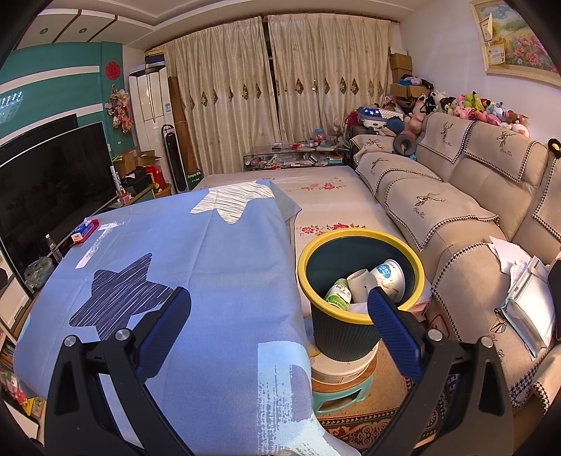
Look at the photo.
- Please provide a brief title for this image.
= Robot Gripper in a Cluttered Living Room
- depth from camera for the spot at [338, 295]
(Unit: mm) A rough figure will do.
= 396
- Seen from the camera, which is farther off, the yellow-rimmed dark bin at [345, 337] or the spot at [342, 389]?
= spot at [342, 389]
- Give me the range from the camera to the point at [422, 353]. (Unit: mm) A rough figure will do.
= 54
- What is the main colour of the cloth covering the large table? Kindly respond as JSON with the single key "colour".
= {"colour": "blue"}
- How far does the white cup at [359, 282] lie from the point of view of this shot in mm? A rough figure will do.
= 435
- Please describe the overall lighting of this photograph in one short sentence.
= The room is brightly and fairly evenly lit.
